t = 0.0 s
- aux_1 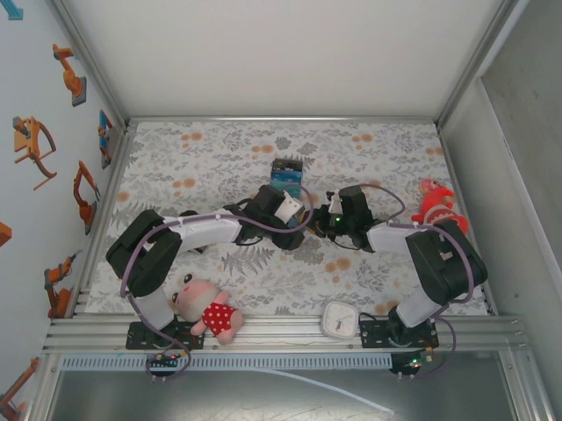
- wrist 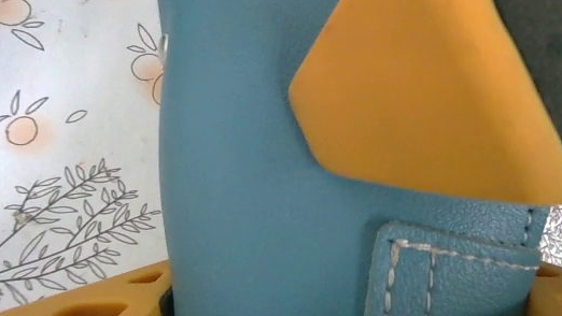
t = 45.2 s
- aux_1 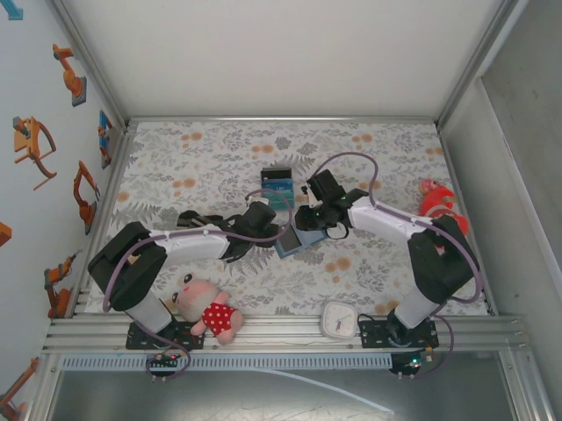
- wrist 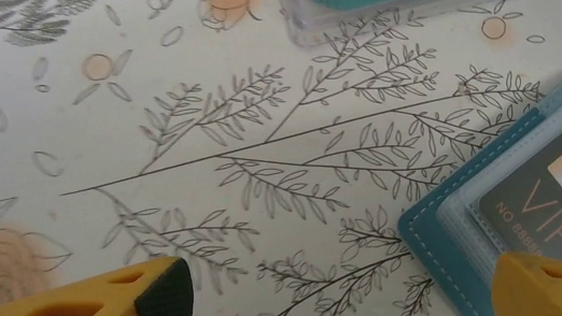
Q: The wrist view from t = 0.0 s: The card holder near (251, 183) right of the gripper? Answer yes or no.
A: no
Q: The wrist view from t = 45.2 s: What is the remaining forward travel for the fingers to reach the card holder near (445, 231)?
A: Approx. 2.9 cm.
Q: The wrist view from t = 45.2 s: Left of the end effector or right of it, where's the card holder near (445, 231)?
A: Right, that's it.
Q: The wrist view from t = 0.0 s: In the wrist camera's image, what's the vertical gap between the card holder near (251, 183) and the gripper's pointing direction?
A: Just 3.3 cm up.
